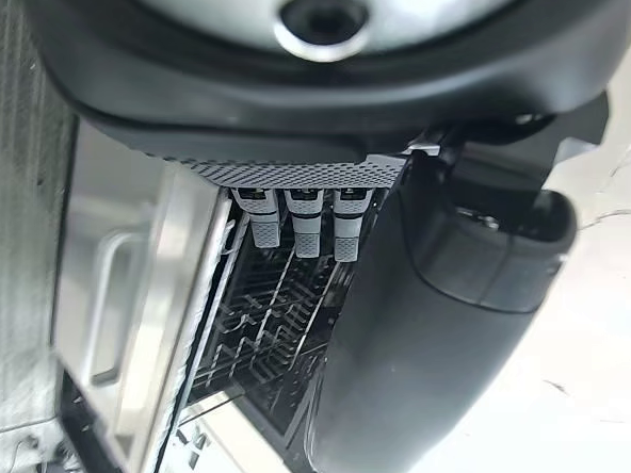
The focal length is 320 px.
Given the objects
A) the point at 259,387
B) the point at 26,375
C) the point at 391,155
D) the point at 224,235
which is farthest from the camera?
the point at 26,375

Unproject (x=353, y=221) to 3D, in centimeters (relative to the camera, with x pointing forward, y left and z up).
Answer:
(14.7, -1.8, 0.7)

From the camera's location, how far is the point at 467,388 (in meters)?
0.064

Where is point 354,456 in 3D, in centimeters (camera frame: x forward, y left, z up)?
(9.0, -1.1, -6.3)

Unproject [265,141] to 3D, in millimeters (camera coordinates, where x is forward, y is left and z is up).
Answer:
(64, 9, 18)

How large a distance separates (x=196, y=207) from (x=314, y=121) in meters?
0.199

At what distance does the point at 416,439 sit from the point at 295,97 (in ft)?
0.261

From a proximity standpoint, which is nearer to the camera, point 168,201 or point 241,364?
point 168,201

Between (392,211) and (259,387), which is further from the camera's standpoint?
(259,387)

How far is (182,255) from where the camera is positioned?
0.253 m

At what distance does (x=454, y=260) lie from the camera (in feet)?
0.174

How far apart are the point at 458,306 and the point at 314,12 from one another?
51 mm

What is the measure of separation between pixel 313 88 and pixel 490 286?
43 millimetres

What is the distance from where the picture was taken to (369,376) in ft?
0.243

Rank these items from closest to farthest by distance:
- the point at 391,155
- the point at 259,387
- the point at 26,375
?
the point at 391,155, the point at 259,387, the point at 26,375

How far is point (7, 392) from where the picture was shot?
81.1cm

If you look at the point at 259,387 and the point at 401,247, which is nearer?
the point at 401,247

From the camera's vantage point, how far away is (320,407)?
0.306 feet

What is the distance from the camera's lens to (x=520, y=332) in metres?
0.059

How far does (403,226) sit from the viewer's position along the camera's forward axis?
6.0cm

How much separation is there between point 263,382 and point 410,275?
24.26 inches

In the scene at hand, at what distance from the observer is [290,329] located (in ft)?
1.893

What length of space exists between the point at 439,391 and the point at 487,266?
0.032 meters
